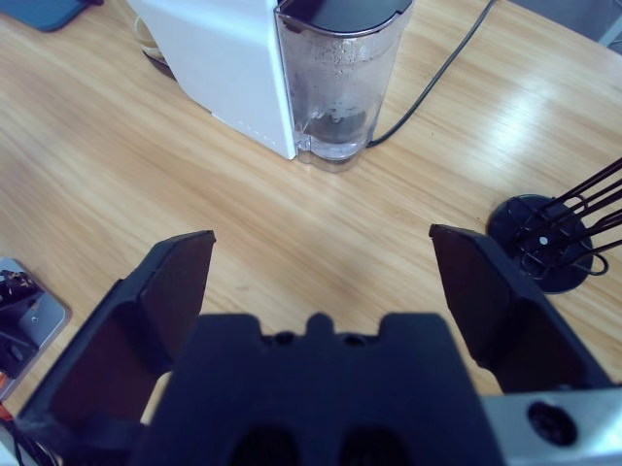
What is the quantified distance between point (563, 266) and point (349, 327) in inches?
8.77

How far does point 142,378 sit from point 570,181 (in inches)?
17.47

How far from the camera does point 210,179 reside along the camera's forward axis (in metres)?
0.339

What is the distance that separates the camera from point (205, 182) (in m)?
0.338

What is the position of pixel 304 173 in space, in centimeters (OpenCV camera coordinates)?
(-1.7, -8.6, 34.1)

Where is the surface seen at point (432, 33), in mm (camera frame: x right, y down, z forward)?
(162, -303, 406)

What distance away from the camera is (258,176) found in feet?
1.116

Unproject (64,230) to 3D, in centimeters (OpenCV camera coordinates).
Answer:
(-28.6, -1.8, 32.0)

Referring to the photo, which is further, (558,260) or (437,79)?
(437,79)

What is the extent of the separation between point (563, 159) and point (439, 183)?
0.517 feet

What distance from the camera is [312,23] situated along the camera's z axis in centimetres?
18.2

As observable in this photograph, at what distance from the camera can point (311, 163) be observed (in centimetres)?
34.2

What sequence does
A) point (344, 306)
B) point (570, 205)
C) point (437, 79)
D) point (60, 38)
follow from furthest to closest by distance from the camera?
point (60, 38) → point (437, 79) → point (570, 205) → point (344, 306)

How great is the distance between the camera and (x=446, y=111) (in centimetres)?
36.5

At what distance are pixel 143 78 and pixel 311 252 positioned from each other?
13.29 inches

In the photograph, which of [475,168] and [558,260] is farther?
[475,168]

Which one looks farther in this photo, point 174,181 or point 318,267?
point 174,181

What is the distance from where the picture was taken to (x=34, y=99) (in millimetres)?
379

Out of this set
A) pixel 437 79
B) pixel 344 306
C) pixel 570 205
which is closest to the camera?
pixel 344 306

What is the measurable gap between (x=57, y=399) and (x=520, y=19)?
620mm

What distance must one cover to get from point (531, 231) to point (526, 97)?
0.645 ft

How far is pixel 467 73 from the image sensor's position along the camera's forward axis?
1.258 feet

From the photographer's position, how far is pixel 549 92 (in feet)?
1.223
